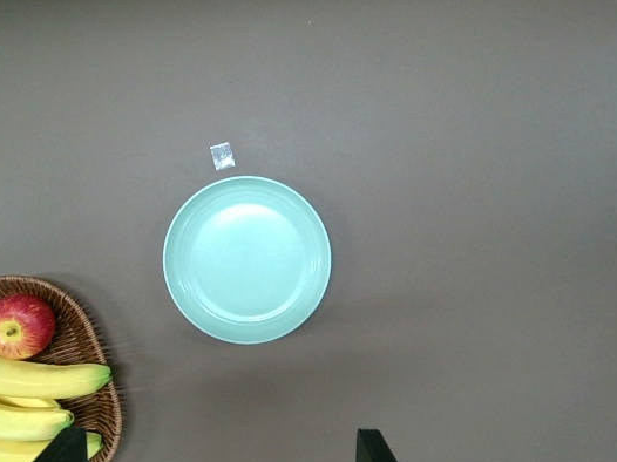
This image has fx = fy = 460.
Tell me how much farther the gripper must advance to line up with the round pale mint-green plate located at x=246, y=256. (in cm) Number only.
38.8
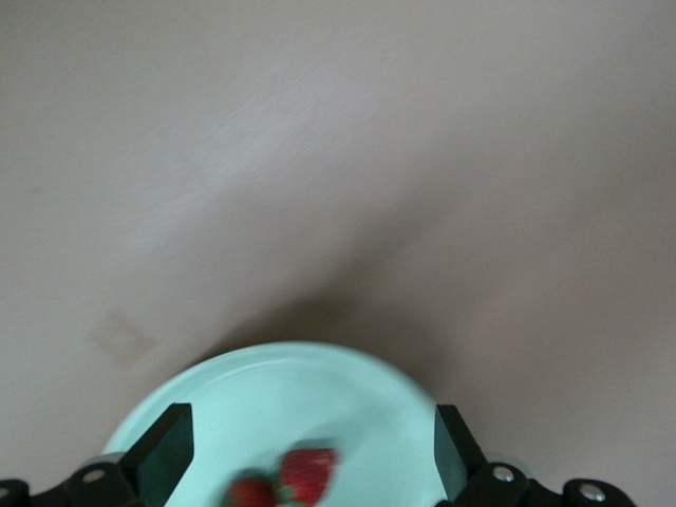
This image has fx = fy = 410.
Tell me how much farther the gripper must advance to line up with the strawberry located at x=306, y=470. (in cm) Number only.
4.8
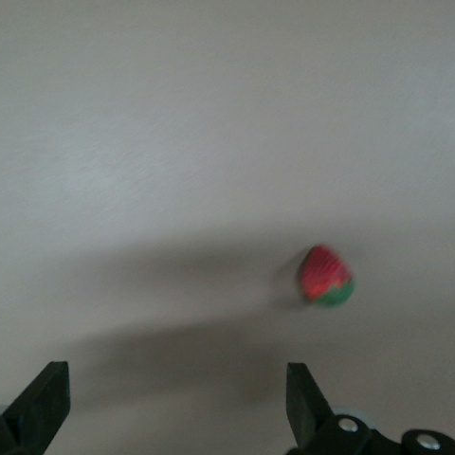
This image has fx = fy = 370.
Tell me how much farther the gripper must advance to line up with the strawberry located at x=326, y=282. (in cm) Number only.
6.7
